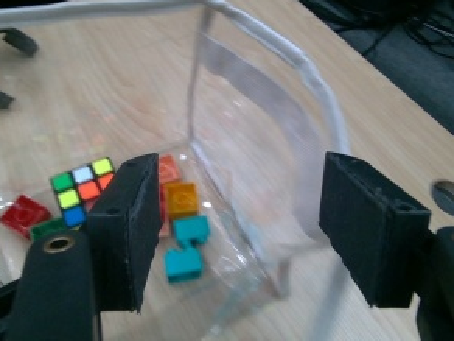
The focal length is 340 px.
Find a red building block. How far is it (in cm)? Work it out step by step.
Pixel: (27, 212)
Edges: (16, 231), (34, 201)
Size in the image = √((34 − 16)² + (231 − 201)²) = 35 px
Physical size ≈ 3.1 cm
Depth = focal length × physical size ÷ size in the image = 340 × 3.1 ÷ 35 = 30.1 cm
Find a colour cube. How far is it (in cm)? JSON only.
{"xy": [78, 184], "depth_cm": 29.8}
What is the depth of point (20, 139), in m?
0.384
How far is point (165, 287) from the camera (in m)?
0.310
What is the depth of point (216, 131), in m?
0.416
